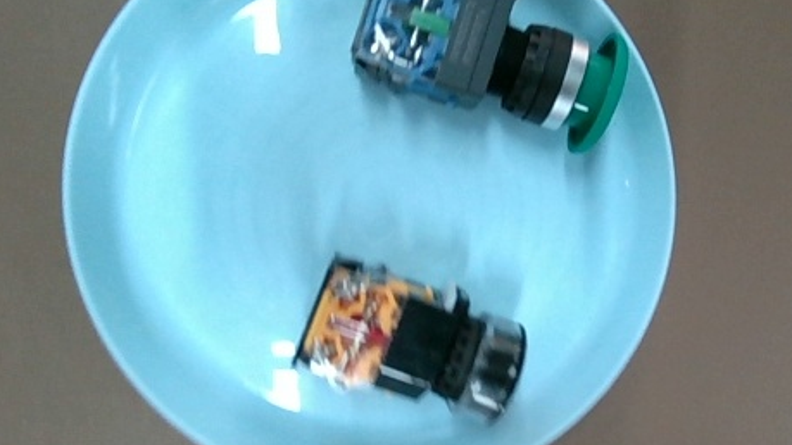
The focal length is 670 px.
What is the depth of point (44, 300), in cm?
20.6
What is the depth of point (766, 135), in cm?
24.6
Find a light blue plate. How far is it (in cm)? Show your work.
Position in the image: (235, 159)
Edge pixels: (64, 194), (673, 194)
Apparent size = 673 - 64 = 609 px
Real size ≈ 18.3 cm
Distance = focal length · real size / apparent size = 670 · 18.3 / 609 = 20.1 cm
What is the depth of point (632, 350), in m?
0.229
